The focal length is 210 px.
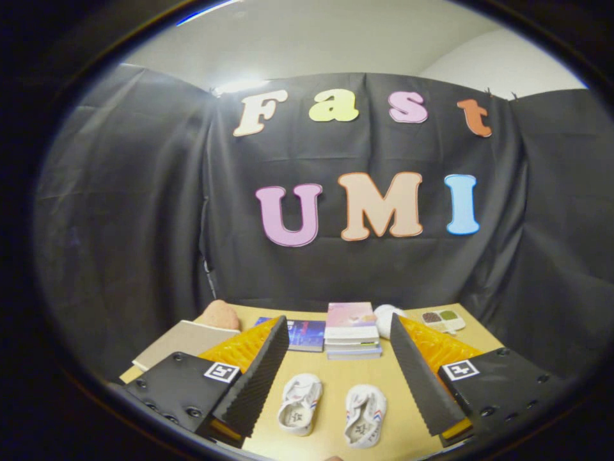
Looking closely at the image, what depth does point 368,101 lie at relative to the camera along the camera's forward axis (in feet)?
2.63

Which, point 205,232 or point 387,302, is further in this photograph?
point 205,232

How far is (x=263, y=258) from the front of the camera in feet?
3.28

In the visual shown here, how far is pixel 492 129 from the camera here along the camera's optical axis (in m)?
0.66

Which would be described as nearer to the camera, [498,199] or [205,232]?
[498,199]

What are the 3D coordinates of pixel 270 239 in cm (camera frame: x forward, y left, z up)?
(98.0, 17.2, -4.9)

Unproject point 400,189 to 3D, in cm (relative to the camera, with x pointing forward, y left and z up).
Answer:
(82.8, -39.8, 21.1)

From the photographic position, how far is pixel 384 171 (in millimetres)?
833

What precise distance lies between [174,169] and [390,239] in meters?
1.11

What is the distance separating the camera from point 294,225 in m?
0.95

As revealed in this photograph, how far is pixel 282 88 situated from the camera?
0.88 meters

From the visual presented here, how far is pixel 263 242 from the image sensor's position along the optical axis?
990mm

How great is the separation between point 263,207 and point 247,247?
0.778 ft

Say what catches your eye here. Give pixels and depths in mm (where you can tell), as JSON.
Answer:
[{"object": "blue book", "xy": [306, 333], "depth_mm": 622}, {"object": "counter", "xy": [401, 442]}, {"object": "flat grey board", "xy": [183, 342], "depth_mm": 470}]

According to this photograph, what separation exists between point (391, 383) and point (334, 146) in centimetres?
101.6

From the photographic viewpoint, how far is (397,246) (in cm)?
85.8

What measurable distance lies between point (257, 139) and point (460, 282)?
1.27 m

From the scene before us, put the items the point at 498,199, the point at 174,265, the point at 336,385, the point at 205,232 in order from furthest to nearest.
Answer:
the point at 205,232 > the point at 174,265 > the point at 498,199 > the point at 336,385
